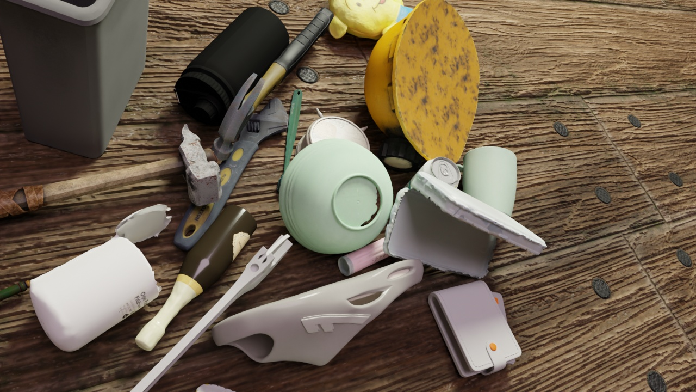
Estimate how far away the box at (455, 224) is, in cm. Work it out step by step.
Edge pixels: (410, 180), (544, 249)
Real size across the line of sight: about 19.7 cm
Size in pixels = sqrt((544 - 410)^2 + (249 - 180)^2) = 151 px
Focal length: about 500 px
Distance from the camera = focal length * real size / size in pixels = 500 * 19.7 / 151 = 65.2 cm
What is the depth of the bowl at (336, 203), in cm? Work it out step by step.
Edge pixels: (336, 138), (336, 254)
Real size across the line of sight: about 14.3 cm
Size in pixels = 254 - 138 = 116 px
Distance from the camera = focal length * real size / size in pixels = 500 * 14.3 / 116 = 61.6 cm
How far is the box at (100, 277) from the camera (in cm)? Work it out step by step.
Edge pixels: (33, 308), (171, 217)
Real size across the line of sight: about 16.8 cm
Size in pixels = sqrt((171 - 33)^2 + (308 - 217)^2) = 165 px
Distance from the camera = focal length * real size / size in pixels = 500 * 16.8 / 165 = 50.9 cm
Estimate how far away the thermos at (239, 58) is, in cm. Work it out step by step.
Edge pixels: (275, 15), (186, 112)
Real size across the line of sight: about 18.3 cm
Size in pixels = sqrt((275 - 186)^2 + (112 - 15)^2) = 132 px
Distance from the camera = focal length * real size / size in pixels = 500 * 18.3 / 132 = 69.3 cm
